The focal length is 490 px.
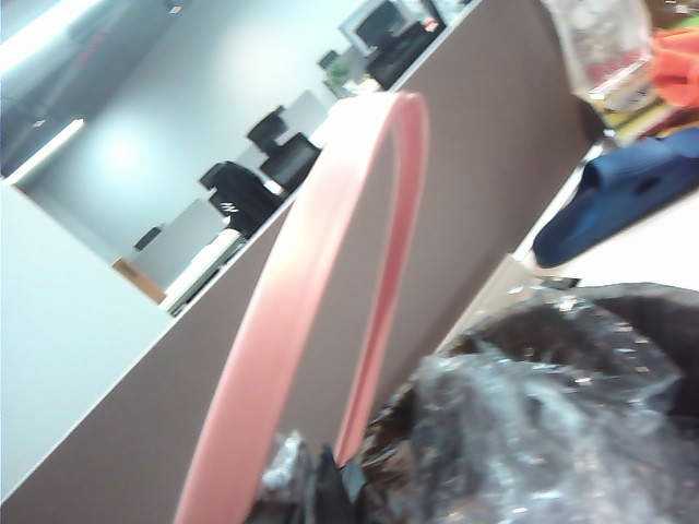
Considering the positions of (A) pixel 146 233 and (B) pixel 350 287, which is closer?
(B) pixel 350 287

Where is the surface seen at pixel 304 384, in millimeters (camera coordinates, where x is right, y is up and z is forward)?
(-73, -162, 660)

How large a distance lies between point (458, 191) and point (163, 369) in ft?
1.568

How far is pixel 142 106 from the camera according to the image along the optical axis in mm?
5149

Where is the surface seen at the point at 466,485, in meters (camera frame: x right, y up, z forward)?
(0.039, -0.080, 0.180)

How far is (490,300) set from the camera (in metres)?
0.741

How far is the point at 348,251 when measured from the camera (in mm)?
679

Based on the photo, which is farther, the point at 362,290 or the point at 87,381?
the point at 87,381

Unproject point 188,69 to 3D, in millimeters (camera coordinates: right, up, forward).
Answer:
(-1760, 2007, 5144)

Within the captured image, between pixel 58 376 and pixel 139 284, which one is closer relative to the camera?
pixel 58 376

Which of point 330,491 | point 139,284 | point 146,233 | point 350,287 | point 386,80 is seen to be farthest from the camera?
point 146,233

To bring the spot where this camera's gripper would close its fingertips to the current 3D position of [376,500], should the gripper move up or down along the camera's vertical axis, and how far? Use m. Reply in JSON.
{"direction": "down", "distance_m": 0.095}

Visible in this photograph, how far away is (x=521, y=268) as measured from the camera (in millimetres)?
759

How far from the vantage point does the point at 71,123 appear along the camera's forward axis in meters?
5.074

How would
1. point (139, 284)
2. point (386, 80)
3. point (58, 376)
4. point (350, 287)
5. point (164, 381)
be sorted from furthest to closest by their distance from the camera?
1. point (139, 284)
2. point (386, 80)
3. point (58, 376)
4. point (350, 287)
5. point (164, 381)

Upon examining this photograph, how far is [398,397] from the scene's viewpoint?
32.1cm

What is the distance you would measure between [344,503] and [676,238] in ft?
2.201

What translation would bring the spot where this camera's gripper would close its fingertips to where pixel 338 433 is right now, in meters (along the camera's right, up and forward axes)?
(-0.019, -0.197, 0.590)

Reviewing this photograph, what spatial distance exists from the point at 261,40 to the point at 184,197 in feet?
5.964

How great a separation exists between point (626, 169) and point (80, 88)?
18.519 feet

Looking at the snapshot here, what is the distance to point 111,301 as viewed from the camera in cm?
212.3

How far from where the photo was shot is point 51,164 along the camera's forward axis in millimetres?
5074

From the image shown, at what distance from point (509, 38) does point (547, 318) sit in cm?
64.7

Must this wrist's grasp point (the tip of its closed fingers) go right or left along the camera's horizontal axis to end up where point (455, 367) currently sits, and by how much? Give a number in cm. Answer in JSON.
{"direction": "right", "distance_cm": 4.8}

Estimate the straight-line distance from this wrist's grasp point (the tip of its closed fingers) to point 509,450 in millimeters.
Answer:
101

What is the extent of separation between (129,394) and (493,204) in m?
0.576

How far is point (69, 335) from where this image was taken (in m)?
1.916
